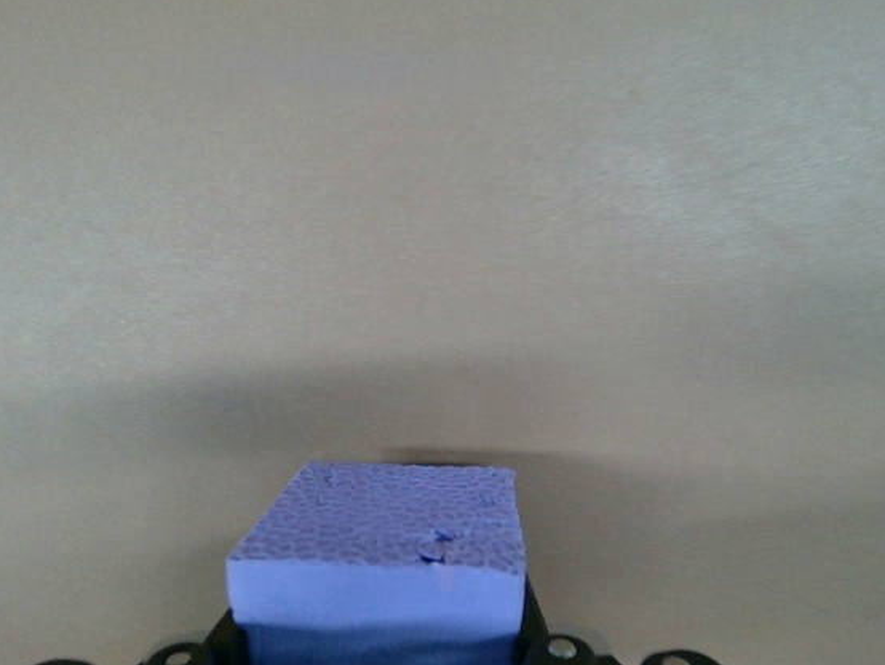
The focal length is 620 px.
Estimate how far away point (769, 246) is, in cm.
17.9
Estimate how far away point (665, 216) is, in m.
0.18
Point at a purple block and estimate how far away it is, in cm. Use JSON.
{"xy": [376, 584], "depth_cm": 11.3}
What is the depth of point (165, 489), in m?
0.21
